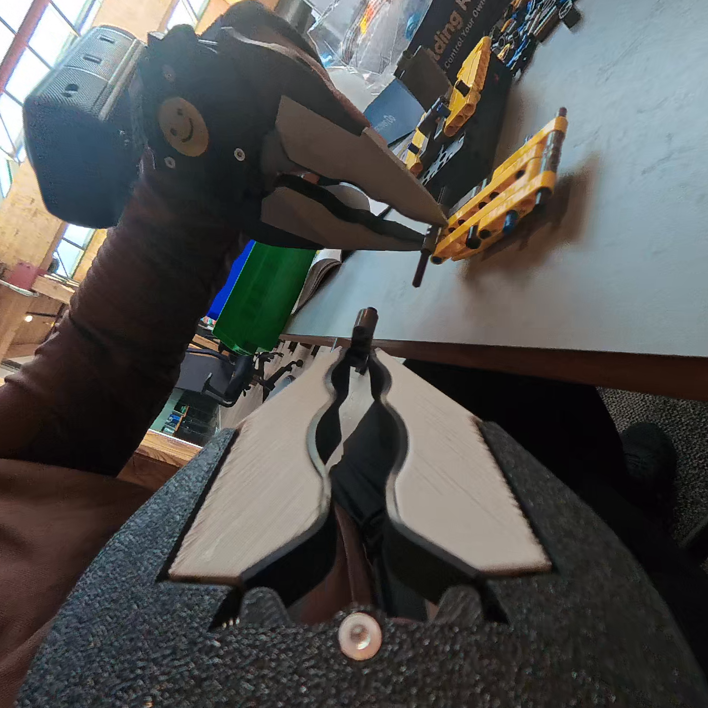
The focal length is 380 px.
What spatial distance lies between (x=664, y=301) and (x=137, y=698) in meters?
0.14

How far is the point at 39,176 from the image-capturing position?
0.15m

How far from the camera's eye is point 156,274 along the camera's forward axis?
30.9 centimetres

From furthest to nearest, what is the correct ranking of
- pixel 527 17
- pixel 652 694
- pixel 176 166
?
pixel 527 17, pixel 176 166, pixel 652 694

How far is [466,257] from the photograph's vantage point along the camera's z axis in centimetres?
21.7

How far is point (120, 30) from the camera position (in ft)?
0.66

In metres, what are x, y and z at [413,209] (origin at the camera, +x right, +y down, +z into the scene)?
(0.033, -0.075, 0.214)

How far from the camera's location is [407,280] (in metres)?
0.28

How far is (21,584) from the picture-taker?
0.758 feet

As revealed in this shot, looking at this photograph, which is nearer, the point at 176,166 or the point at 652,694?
the point at 652,694

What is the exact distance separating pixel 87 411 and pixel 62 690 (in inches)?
14.12

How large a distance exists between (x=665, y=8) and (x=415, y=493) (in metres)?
0.23

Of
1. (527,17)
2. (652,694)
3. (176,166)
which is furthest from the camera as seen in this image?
(527,17)

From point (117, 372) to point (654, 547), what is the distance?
46.1 centimetres

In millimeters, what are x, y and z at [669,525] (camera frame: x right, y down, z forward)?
(541, 297, 612)

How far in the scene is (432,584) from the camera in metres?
0.07

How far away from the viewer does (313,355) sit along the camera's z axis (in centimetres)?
328.5

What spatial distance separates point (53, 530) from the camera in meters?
0.26

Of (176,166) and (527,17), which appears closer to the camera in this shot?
(176,166)

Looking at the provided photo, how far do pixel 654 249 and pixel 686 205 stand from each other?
1.4 centimetres

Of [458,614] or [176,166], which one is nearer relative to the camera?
[458,614]

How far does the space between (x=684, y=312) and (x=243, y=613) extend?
0.402ft

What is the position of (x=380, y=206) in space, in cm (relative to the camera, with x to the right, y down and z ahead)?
(3.0, -15.2, 42.6)
